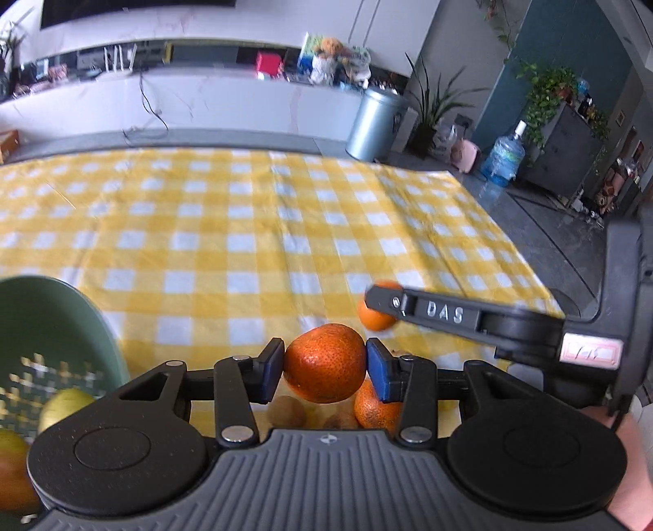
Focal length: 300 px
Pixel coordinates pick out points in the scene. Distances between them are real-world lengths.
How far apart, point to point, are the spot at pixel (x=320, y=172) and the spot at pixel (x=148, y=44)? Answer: 1.63 meters
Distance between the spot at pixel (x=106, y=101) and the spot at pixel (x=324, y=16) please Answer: 1.30 meters
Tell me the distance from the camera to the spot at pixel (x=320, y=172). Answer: 0.48 meters
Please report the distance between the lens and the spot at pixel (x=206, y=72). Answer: 1.25 meters
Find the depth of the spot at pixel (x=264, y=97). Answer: 1.39 meters
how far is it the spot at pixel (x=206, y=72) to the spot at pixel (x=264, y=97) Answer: 0.36 meters
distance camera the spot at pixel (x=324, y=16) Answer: 1.29 meters
